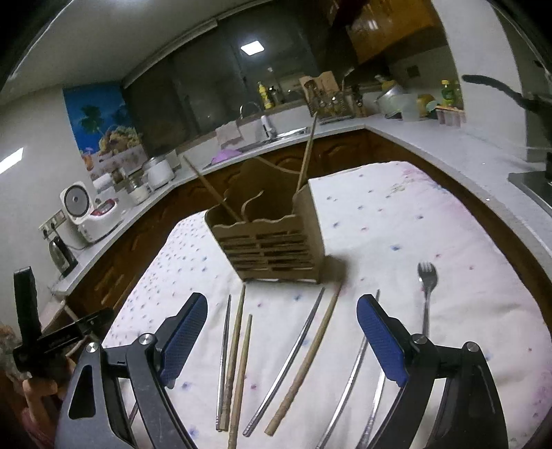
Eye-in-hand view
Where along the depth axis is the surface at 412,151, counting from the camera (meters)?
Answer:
0.552 m.
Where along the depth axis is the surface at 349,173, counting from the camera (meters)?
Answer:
0.570 m.
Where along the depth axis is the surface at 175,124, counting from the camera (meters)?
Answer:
1.840 m.
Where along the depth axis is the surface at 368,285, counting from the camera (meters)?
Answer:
0.268 m.
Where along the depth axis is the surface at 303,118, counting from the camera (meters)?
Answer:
1.554 m.
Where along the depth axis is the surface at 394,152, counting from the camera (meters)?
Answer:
0.755 m.
